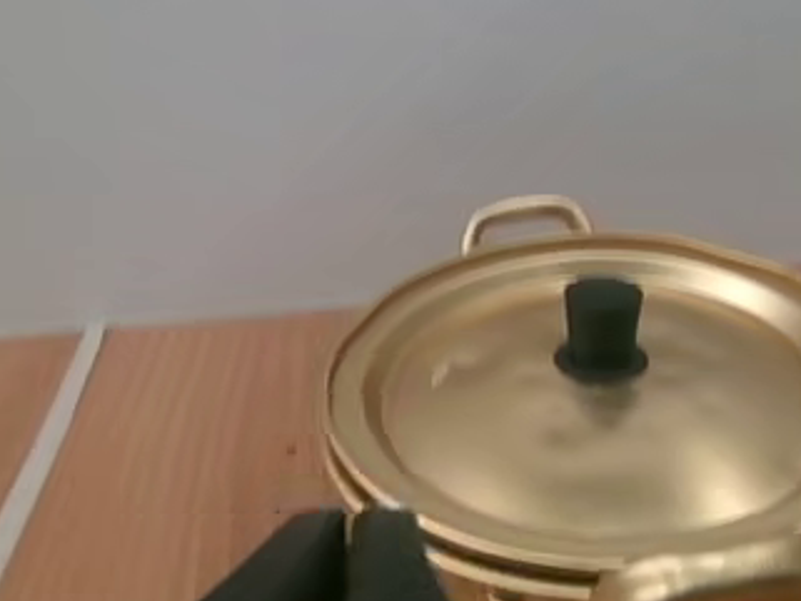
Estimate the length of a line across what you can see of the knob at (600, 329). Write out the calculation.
Physical span ≈ 3.2 cm
Endpoints: (600, 275), (600, 385)
Span in pixels = 385 − 275 = 110 px
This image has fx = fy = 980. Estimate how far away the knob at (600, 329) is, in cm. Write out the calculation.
Distance = focal length × physical span ÷ span in pixels = 980 × 3.2 ÷ 110 = 28.5 cm
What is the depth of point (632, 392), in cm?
27.4
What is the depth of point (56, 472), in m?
0.39
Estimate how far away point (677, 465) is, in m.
0.25
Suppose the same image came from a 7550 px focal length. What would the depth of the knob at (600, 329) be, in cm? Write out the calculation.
Distance = focal length × physical span ÷ span in pixels = 7550 × 3.2 ÷ 110 = 219.6 cm
